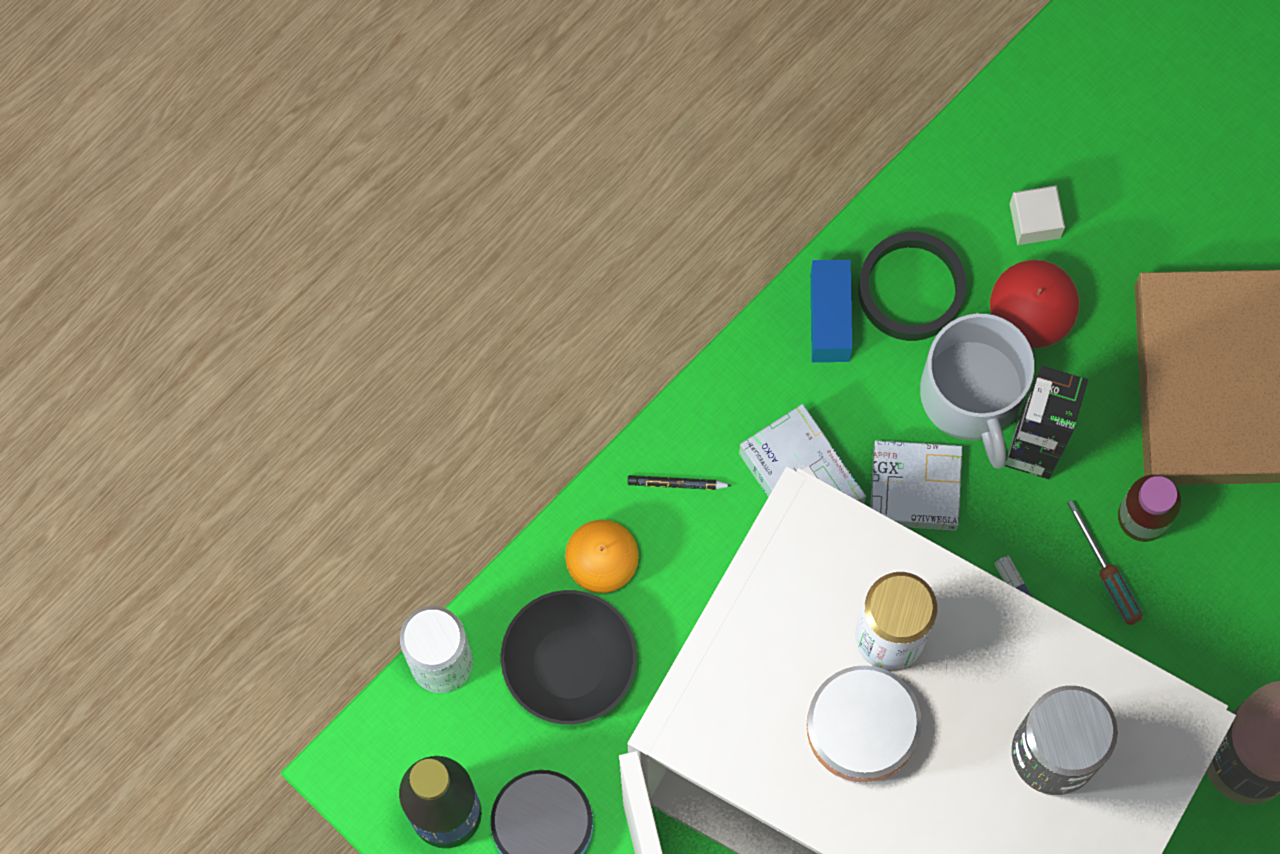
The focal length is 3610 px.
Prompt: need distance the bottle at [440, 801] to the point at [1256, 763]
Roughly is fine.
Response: The bottle at [440, 801] and the point at [1256, 763] are 0.6m apart.

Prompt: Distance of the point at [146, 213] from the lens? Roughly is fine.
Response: The camera sees the point at [146, 213] at a depth of 3.9m.

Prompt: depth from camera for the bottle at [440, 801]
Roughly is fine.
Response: From where the picture was taken, the bottle at [440, 801] is about 2.8m away.

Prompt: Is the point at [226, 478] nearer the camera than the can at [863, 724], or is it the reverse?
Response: Of the point at [226, 478] and the can at [863, 724], the camera is closer to the can at [863, 724].

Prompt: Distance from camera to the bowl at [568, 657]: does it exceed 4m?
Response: no

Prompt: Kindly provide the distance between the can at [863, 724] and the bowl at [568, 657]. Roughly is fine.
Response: The segment joining the can at [863, 724] and the bowl at [568, 657] has a length of 0.4m.

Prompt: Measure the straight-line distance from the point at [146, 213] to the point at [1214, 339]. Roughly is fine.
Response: From the point at [146, 213] to the point at [1214, 339] it is 1.4m.

